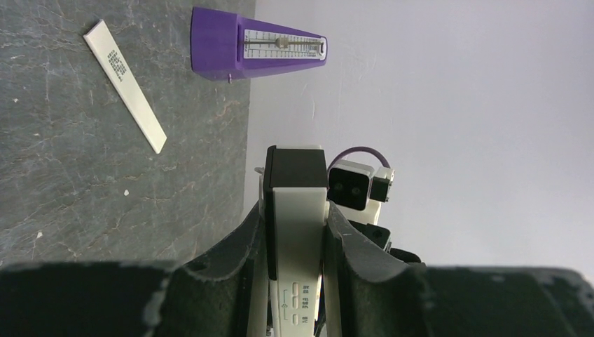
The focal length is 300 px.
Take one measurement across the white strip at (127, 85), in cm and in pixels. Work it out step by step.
Physical size ≈ 15.0 cm
Edges: (93, 28), (163, 145)
Size in pixels = √((163 - 93)² + (145 - 28)²) = 136 px
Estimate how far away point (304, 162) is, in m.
0.114
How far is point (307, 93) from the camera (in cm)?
83.7
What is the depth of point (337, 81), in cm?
83.3
